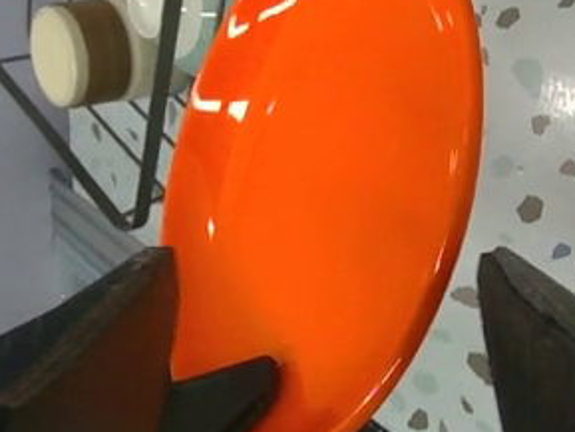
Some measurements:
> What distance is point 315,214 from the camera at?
21.4 centimetres
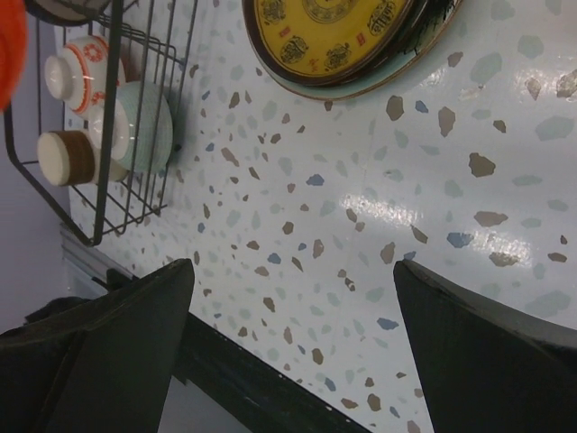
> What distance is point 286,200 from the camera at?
36.0 centimetres
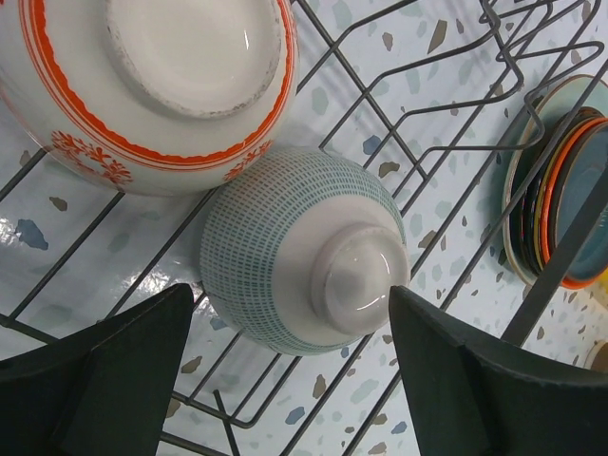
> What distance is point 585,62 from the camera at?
33.3 centimetres
